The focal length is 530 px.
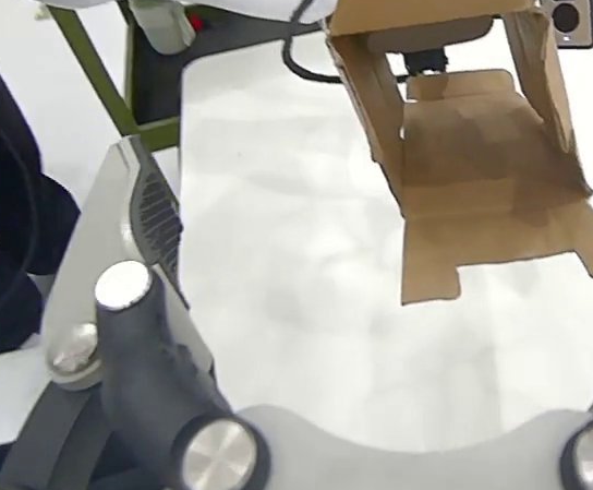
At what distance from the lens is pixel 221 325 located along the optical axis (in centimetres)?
54.9

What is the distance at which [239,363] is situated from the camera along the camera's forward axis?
0.528 metres

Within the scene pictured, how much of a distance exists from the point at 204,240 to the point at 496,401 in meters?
0.329

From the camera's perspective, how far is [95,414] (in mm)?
98

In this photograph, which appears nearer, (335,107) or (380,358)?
(380,358)

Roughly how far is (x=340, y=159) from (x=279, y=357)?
0.221 metres

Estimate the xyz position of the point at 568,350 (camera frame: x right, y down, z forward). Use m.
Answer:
(0.230, 0.097, 0.451)

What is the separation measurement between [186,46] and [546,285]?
737mm

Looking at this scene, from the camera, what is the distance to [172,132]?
871 mm

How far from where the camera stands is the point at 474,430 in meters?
0.444

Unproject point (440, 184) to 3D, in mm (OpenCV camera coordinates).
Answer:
(58, -24, 217)

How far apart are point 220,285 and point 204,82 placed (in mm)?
305

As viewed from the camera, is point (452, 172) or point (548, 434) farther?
point (452, 172)

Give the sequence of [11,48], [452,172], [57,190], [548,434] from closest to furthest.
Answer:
[548,434] → [452,172] → [57,190] → [11,48]

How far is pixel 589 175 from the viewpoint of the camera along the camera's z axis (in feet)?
1.706

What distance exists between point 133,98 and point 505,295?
66.5 cm

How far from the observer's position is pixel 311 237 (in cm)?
57.4

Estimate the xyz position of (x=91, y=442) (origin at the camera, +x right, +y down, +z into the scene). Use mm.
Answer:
(-29, 28, 95)

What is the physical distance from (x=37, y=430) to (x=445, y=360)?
424 mm

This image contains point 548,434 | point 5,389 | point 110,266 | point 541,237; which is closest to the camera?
point 548,434

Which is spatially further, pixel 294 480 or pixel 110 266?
pixel 110 266

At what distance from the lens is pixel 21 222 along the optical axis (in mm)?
980

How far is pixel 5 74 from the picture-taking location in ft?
5.422
